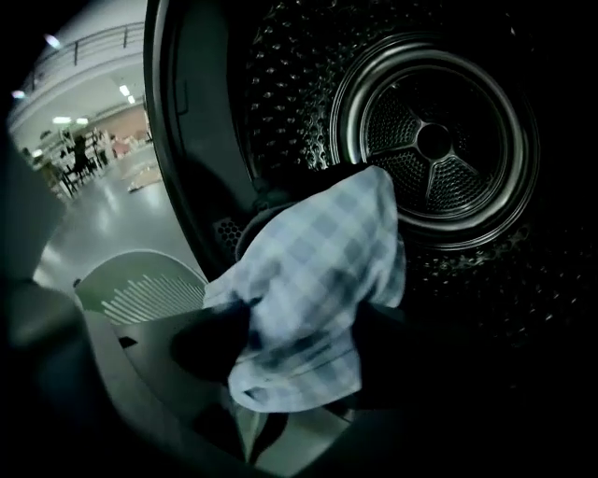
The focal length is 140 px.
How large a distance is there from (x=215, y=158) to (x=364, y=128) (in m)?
0.421

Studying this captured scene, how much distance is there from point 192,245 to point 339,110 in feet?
1.570

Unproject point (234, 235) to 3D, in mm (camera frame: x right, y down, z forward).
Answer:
(-65, 0, 131)

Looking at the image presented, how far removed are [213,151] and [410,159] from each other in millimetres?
445

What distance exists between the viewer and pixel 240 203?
0.484 ft

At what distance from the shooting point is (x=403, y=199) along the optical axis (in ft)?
1.176

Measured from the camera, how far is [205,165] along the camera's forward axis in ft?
0.354

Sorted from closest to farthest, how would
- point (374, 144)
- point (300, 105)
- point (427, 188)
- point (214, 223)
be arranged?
point (214, 223)
point (300, 105)
point (427, 188)
point (374, 144)

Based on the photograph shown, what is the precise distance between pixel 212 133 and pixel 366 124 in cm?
41.8

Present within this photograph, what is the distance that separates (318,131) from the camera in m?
0.333

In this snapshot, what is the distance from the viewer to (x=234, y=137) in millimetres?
125

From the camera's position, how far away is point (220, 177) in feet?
0.408

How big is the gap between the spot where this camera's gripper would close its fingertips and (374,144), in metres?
0.457

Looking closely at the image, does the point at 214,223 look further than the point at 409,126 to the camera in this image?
No

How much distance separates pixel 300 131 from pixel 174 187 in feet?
0.944

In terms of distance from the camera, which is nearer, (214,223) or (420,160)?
(214,223)

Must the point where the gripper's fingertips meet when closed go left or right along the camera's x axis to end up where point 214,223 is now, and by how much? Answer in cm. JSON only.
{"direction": "left", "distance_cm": 7.8}

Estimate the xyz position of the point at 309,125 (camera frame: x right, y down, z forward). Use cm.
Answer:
(2.3, -27.8, 30.0)

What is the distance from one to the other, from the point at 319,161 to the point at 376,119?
0.685 feet

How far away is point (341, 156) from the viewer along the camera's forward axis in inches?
15.52

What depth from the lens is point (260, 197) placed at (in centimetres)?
16.5

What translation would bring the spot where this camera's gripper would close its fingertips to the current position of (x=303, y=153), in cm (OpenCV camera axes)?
(1.3, -25.6, 21.0)

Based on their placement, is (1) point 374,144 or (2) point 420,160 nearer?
(2) point 420,160

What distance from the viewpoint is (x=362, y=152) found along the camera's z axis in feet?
1.236

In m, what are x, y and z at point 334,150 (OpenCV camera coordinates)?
(0.105, -0.269, 0.397)

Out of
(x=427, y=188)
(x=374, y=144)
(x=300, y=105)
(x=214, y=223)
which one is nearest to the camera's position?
(x=214, y=223)
